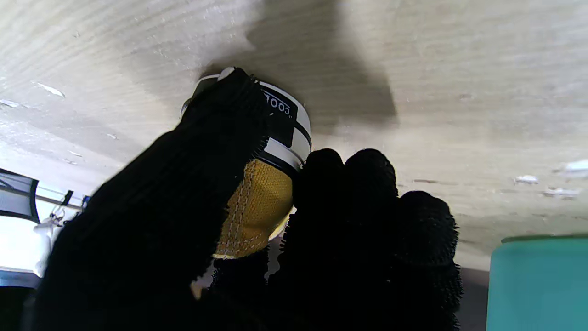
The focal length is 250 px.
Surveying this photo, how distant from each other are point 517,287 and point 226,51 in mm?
268

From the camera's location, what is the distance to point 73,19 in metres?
0.093

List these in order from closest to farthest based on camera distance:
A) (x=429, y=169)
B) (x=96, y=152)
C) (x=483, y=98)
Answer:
(x=483, y=98)
(x=429, y=169)
(x=96, y=152)

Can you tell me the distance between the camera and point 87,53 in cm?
11.3

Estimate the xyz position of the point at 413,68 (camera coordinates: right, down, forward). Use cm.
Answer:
(4.0, -3.4, 8.0)

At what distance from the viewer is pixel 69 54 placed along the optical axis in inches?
4.58

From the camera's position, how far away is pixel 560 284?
0.176 metres

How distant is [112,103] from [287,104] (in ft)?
0.400

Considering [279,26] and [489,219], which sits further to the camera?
[489,219]

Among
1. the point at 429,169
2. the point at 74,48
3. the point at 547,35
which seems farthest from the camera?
the point at 429,169

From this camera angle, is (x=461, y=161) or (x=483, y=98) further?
(x=461, y=161)

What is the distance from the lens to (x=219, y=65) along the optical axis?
10.0 cm

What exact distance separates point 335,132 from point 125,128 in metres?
0.166

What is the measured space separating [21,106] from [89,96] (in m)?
0.103

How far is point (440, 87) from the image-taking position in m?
0.085

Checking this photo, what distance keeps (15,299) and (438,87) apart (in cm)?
37.8

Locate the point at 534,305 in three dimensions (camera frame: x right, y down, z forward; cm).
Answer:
(18.4, 9.6, 18.3)

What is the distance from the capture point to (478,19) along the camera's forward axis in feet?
0.201

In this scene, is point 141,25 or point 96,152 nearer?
point 141,25

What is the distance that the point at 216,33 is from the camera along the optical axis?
0.085 metres

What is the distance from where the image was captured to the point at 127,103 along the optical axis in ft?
0.498

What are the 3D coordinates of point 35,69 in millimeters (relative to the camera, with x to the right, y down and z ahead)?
(-140, -59, 137)

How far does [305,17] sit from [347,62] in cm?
2.1
